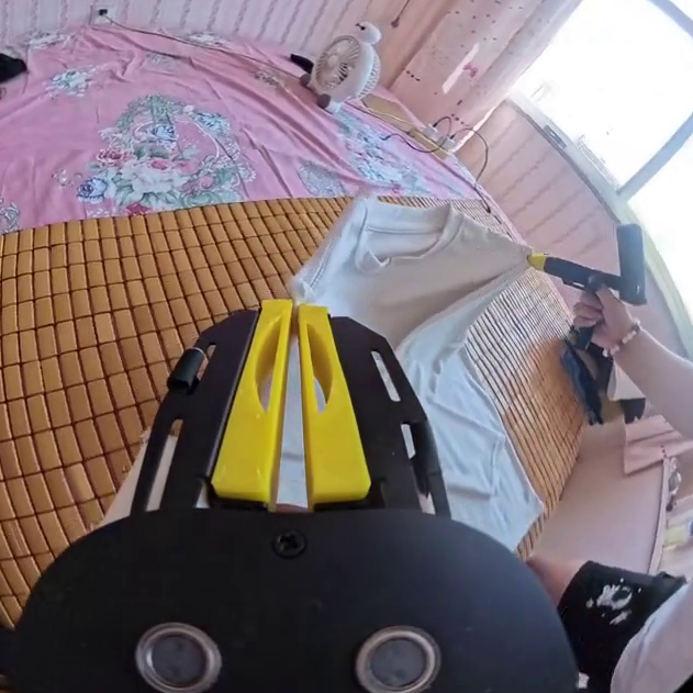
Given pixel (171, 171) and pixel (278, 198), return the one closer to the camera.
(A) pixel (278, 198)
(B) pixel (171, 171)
B
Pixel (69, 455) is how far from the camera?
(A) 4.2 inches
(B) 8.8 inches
B
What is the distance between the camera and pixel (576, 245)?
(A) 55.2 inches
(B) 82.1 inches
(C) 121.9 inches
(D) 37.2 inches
A
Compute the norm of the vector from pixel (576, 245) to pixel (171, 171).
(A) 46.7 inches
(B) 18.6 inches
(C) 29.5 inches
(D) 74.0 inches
D
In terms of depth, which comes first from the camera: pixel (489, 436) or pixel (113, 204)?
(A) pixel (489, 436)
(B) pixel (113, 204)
B
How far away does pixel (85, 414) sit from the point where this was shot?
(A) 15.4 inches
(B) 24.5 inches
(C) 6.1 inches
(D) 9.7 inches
D
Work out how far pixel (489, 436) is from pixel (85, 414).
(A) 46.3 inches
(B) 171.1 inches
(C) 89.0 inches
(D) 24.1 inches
D
